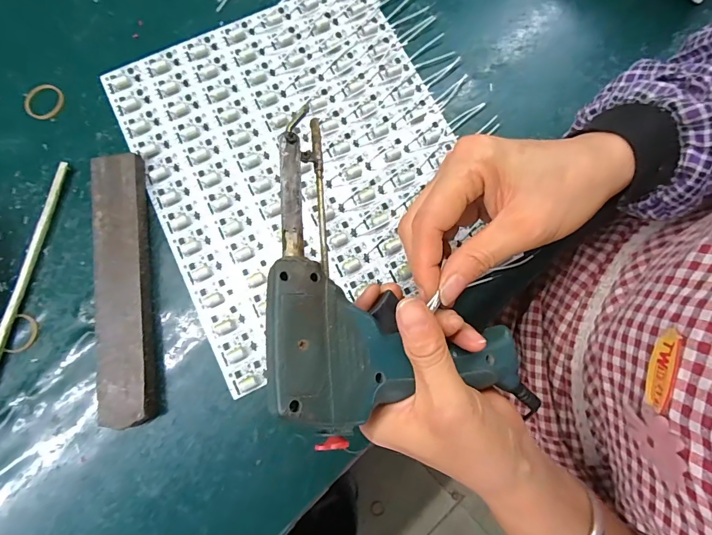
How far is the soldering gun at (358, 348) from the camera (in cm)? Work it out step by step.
Endpoints: (286, 126), (539, 407)
Physical span ≈ 21.5 cm
Apparent span = √((539 − 286)² + (407 − 126)²) = 378 px
Focal length ≈ 400 px
Distance from the camera = focal length × physical span / apparent span = 400 × 21.5 / 378 = 22.8 cm
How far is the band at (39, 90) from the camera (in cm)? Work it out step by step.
Endpoints: (23, 101), (64, 101)
Physical span ≈ 3.4 cm
Apparent span = 64 − 23 = 41 px
Distance from the camera = focal length × physical span / apparent span = 400 × 3.4 / 41 = 33.2 cm
